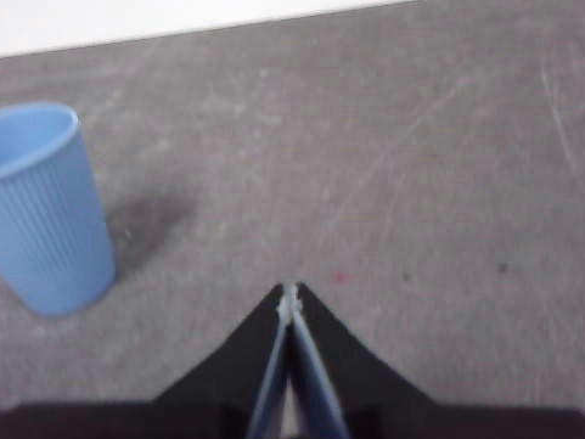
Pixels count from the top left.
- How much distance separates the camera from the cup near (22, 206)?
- About 25.6 cm from the camera.
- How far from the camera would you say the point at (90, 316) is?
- It's roughly 32.2 cm from the lens.
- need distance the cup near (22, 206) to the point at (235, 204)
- 16.0 cm or so.
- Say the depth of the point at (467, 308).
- Roughly 28.5 cm.
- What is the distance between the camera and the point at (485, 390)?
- Around 24.7 cm.
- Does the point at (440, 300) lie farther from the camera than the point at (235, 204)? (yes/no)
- no
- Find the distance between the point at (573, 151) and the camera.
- Close to 38.0 cm.
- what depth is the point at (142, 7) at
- Looks like 72.9 cm.
